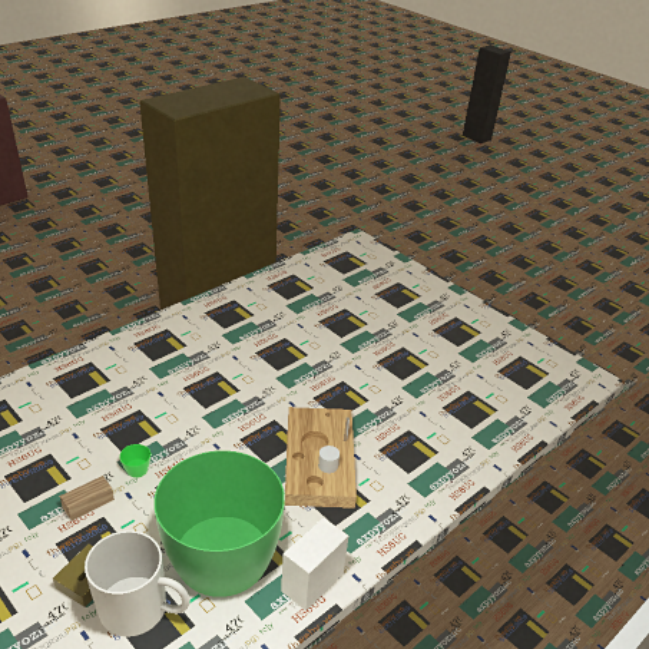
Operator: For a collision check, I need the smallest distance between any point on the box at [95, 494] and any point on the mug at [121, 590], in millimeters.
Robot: 133
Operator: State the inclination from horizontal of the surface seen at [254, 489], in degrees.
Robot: 83
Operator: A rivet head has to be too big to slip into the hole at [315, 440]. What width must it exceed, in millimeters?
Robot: 45
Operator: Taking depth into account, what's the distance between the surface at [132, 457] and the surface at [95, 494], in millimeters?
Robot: 101
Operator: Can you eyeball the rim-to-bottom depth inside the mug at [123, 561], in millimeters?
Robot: 96
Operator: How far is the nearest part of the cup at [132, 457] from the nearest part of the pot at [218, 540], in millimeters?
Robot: 117
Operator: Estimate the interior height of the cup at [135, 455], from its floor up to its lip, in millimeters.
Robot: 27
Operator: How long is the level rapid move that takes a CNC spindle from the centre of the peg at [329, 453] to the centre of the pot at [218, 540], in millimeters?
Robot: 220
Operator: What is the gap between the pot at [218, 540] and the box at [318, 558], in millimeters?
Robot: 18
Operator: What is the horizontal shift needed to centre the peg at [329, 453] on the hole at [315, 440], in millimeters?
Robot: 58
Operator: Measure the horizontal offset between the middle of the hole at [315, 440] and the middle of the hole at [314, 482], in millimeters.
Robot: 89
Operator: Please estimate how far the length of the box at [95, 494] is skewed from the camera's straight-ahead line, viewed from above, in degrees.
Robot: 48
